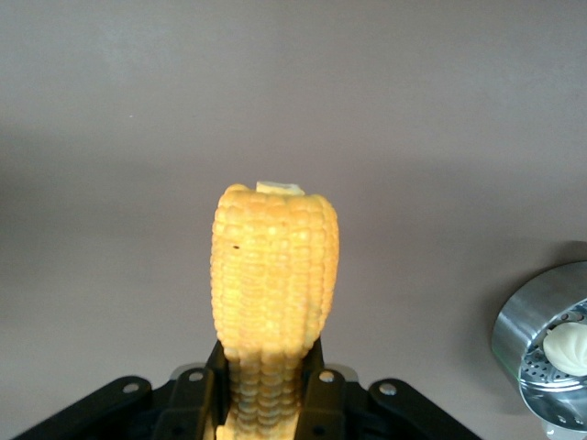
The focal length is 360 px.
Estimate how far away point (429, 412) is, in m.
0.098
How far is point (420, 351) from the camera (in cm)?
56.3
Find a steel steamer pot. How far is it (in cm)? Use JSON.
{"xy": [546, 353], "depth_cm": 54.0}
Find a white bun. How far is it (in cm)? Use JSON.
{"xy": [566, 346], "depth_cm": 51.2}
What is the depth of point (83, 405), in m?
0.102
